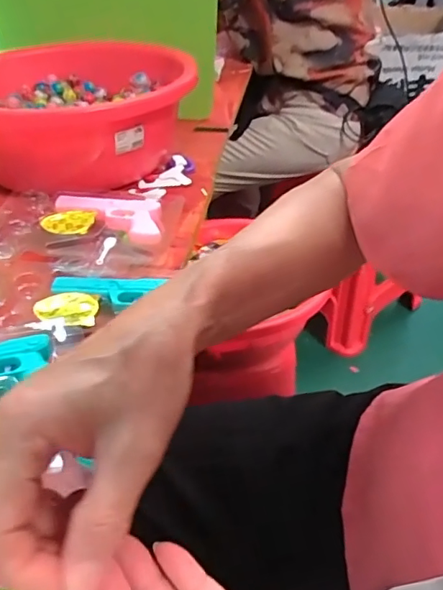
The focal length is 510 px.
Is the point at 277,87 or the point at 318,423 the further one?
the point at 277,87

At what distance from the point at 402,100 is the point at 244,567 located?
1.01m

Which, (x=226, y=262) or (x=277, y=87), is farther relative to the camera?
(x=277, y=87)

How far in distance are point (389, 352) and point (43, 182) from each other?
106.9 centimetres

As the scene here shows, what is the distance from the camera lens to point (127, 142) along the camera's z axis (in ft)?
1.86

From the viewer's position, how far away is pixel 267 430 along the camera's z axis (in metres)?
0.49

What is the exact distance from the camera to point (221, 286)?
27.4 cm

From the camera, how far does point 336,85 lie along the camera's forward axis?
1.05 metres

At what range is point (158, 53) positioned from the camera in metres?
0.72

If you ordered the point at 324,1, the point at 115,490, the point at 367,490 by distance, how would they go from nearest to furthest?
the point at 115,490 → the point at 367,490 → the point at 324,1

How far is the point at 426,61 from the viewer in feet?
4.80

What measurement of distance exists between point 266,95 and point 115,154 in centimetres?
61.1

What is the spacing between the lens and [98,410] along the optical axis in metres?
0.20

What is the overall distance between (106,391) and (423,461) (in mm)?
232

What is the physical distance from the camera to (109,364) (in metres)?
0.21

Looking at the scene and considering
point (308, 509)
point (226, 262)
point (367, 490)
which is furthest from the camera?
point (308, 509)

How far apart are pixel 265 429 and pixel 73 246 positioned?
249 mm

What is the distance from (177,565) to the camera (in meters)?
0.24

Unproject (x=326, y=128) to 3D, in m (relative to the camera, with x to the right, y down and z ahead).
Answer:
(0.213, -0.341, 1.090)

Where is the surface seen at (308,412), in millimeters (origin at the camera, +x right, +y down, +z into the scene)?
(83, 115, 502)

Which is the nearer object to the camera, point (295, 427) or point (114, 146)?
point (295, 427)

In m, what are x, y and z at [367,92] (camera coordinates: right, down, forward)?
(0.299, -0.419, 1.111)

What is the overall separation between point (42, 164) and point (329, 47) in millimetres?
712
